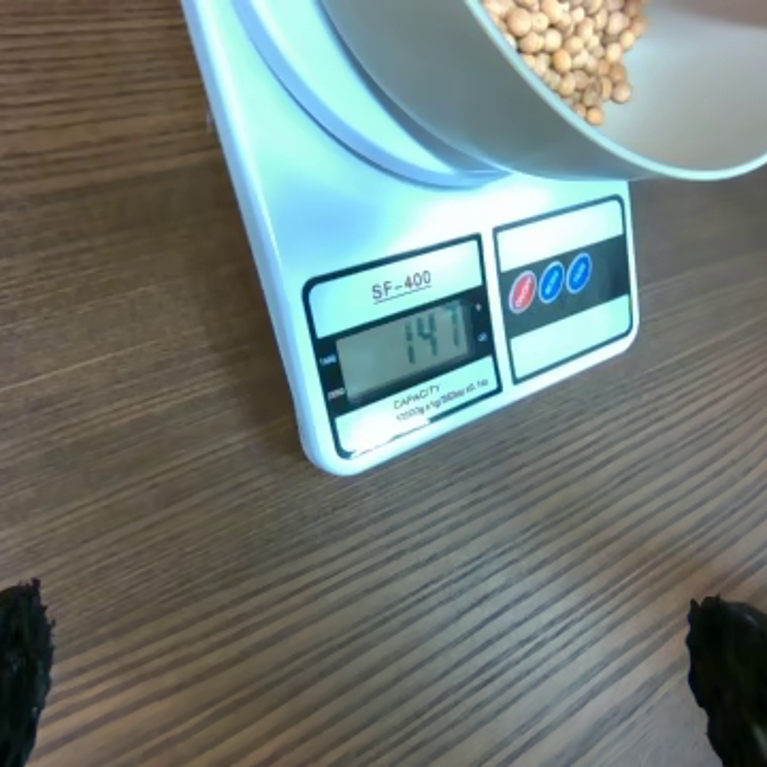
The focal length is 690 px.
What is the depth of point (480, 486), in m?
0.26
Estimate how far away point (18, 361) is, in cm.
17.5
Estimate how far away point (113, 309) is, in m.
0.19
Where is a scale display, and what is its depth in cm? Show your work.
Location: (412, 344)
Edge pixels: (395, 319), (414, 376)
Apparent size = √((414 − 395)² + (376 − 319)²) = 60 px
True size ≈ 1.9 cm
Depth = focal length × true size ÷ apparent size = 690 × 1.9 ÷ 60 = 21.9 cm
